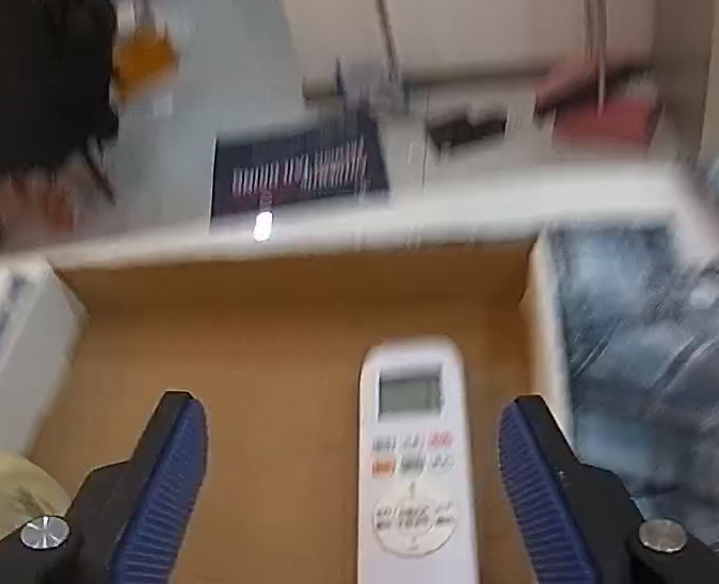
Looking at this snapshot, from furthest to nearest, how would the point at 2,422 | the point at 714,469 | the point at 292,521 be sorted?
the point at 2,422 → the point at 292,521 → the point at 714,469

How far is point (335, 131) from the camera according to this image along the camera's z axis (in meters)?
1.65

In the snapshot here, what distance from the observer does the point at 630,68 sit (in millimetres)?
1453

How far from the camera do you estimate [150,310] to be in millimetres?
321

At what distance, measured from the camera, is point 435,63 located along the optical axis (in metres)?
1.61

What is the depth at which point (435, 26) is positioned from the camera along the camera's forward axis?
152.7 cm

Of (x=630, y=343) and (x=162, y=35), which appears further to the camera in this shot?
(x=162, y=35)

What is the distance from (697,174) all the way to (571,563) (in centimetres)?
29.8

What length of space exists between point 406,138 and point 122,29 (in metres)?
1.12

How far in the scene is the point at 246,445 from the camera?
26.5 cm

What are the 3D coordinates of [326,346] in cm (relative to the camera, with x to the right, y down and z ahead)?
(-1.4, 2.4, 28.9)

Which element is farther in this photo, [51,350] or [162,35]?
[162,35]

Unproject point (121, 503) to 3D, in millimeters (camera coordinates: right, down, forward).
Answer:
(-34, 31, 86)

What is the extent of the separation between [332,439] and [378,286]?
0.225 feet

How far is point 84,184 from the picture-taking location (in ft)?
5.52

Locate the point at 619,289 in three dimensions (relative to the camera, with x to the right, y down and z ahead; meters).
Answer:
(0.112, 0.000, 0.268)

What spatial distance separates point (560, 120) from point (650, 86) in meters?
0.28

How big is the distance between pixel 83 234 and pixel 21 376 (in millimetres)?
1458

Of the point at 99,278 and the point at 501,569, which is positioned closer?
the point at 501,569

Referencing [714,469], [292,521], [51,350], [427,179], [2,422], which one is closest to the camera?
[714,469]

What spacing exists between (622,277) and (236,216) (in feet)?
4.30

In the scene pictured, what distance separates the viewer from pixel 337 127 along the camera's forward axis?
166.1 cm

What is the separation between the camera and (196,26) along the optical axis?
2.35m
